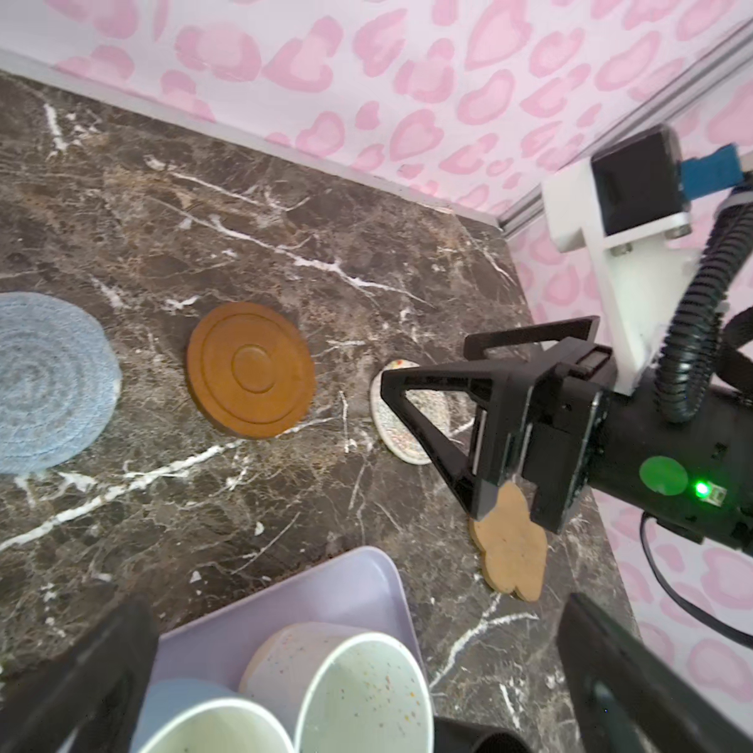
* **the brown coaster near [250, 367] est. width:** 0.106 m
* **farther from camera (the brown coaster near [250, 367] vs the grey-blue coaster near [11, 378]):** the brown coaster
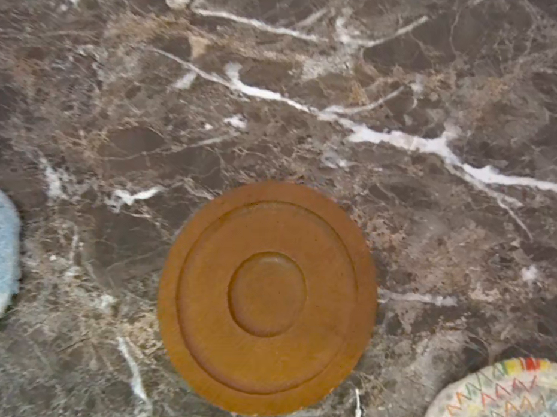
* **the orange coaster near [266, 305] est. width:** 0.107 m
